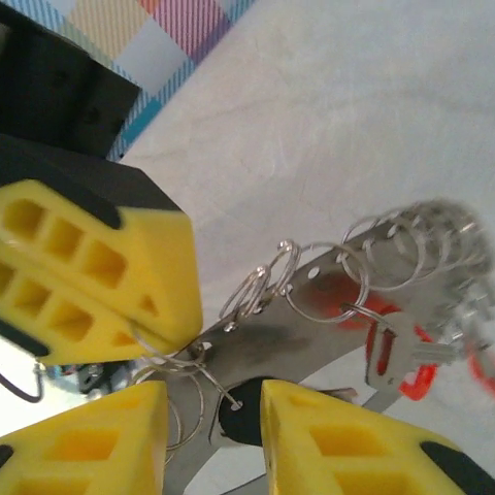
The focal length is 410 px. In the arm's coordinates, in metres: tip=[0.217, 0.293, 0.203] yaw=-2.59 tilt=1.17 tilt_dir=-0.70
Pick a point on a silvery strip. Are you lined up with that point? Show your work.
Silvery strip: pixel (278, 349)
Going straight down, the gripper lands at: (423, 473)
Gap right in the image ≈ 0.007 m (as if seen from straight overhead; perspective puts the point's pixel left of the landing spot)
Gap up in the image ≈ 0.018 m
Image right, in the arm's axes = (cos(yaw), sin(yaw)) = (cos(-2.59), sin(-2.59)) = (-0.852, -0.524)
Image up, in the arm's axes = (-sin(yaw), cos(yaw)) = (0.524, -0.852)
Move = gap right × image right + gap up × image up = 0.007 × (-0.852, -0.524) + 0.018 × (0.524, -0.852) = (0.003, -0.019) m
Goal = tip + move = (0.217, 0.293) + (0.003, -0.019) = (0.220, 0.274) m
Length of the move = √(0.003² + (-0.019)²) = 0.019 m
Lined up (within 0.02 m)? 0.019 < 0.02, so yes
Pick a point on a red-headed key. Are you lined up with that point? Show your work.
Red-headed key: pixel (386, 345)
Going straight down, the gripper lands at: (423, 473)
Gap right in the image ≈ 0.030 m (as if seen from straight overhead; perspective puts the point's pixel left of the landing spot)
Gap up in the image ≈ 0.022 m
Image right, in the arm's axes = (cos(yaw), sin(yaw)) = (cos(-2.59), sin(-2.59)) = (-0.852, -0.524)
Image up, in the arm's axes = (-sin(yaw), cos(yaw)) = (0.524, -0.852)
Move = gap right × image right + gap up × image up = 0.030 × (-0.852, -0.524) + 0.022 × (0.524, -0.852) = (-0.014, -0.034) m
Goal = tip + move = (0.217, 0.293) + (-0.014, -0.034) = (0.203, 0.259) m
Length of the move = √((-0.014)² + (-0.034)²) = 0.037 m
Lined up (within 0.02 m)? 0.037 ≥ 0.02, so no
